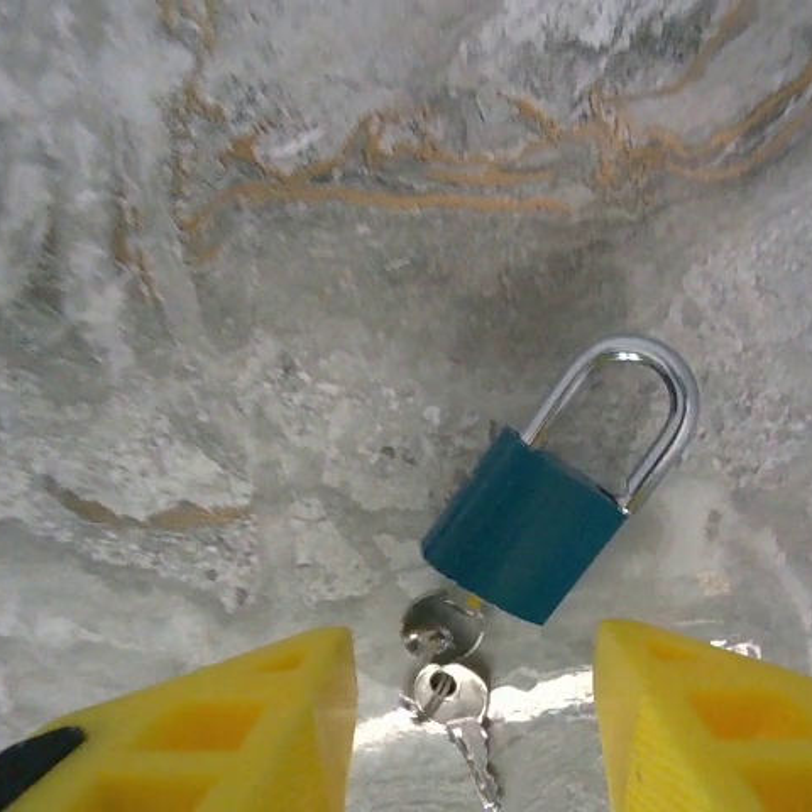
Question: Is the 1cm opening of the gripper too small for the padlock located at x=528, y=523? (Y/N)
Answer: Y

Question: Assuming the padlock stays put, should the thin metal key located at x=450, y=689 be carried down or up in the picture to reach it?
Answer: up

